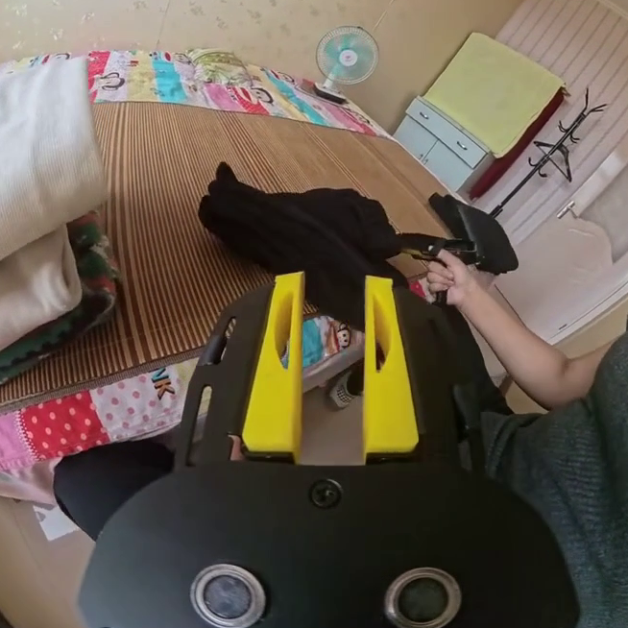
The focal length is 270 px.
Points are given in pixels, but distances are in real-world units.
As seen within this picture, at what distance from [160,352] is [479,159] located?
247.8 centimetres

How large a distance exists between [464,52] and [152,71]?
8.633 feet

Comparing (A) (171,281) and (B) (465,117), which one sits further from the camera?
(B) (465,117)

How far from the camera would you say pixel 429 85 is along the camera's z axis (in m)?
1.880

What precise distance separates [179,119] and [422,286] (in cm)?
90.6

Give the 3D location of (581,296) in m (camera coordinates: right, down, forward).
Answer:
(2.492, -0.086, 1.744)

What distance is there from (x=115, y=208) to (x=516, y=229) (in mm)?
2950

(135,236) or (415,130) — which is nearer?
(135,236)

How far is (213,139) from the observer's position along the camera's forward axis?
679 mm

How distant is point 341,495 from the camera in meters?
0.051

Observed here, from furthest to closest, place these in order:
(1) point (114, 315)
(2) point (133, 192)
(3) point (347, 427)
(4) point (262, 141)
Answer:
(3) point (347, 427), (4) point (262, 141), (2) point (133, 192), (1) point (114, 315)

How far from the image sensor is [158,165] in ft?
1.743

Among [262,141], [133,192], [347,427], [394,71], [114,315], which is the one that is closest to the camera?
[114,315]

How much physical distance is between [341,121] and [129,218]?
4.087 ft

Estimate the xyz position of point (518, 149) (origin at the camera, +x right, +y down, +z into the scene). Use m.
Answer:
(1.793, -1.420, 1.654)

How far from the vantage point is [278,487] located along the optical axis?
0.173 ft

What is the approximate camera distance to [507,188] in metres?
1.973

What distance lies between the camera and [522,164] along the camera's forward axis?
68.78 inches

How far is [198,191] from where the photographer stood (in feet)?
1.777

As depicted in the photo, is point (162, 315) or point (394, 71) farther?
point (394, 71)

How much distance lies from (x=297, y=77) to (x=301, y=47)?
8.90 inches

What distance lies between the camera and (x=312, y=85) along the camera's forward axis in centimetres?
146.0

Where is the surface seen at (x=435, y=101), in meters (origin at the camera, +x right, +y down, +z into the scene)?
(1.141, -2.025, 1.904)
